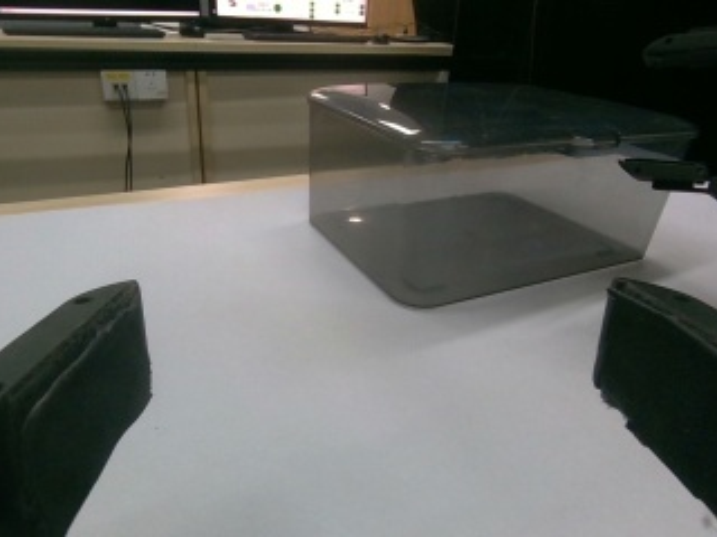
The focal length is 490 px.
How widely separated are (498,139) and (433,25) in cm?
205.9

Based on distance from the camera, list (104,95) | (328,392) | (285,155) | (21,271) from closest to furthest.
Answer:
(328,392), (21,271), (104,95), (285,155)

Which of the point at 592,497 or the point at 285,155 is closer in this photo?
the point at 592,497

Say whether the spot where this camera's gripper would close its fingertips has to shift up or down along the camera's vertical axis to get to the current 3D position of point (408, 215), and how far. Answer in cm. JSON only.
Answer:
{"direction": "up", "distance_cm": 3.7}

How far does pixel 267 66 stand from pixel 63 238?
904mm

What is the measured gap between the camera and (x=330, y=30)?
1.817 m

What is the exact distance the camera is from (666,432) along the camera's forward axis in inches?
3.27

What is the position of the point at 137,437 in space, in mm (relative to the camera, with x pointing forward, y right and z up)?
(192, -90, -69)

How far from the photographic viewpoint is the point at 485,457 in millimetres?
201

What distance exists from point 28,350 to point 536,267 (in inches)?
12.14

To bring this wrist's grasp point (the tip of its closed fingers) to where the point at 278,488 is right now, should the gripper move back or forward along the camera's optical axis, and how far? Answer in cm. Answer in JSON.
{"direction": "forward", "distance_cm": 6.5}

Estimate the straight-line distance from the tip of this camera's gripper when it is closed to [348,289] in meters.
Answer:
0.196

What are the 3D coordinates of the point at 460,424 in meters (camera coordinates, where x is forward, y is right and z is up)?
(0.217, 0.044, -0.068)

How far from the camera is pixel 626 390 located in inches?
3.61

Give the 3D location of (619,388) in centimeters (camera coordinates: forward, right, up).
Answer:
(9.4, 4.8, -2.2)

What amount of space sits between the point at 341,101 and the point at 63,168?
4.175 ft

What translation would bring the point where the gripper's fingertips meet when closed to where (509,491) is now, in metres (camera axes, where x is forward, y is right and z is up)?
(0.074, 0.056, -0.077)

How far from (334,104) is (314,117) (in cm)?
3.1

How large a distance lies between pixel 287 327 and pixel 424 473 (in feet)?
0.365

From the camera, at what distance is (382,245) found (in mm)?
300

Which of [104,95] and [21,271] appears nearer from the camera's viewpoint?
[21,271]

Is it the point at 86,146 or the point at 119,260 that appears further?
the point at 86,146

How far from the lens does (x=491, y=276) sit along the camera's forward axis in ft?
1.013

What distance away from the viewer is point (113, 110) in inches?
50.93

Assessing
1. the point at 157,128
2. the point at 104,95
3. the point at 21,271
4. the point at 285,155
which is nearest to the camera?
the point at 21,271

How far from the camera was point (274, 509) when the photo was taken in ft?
0.563

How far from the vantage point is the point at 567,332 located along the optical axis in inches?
11.35
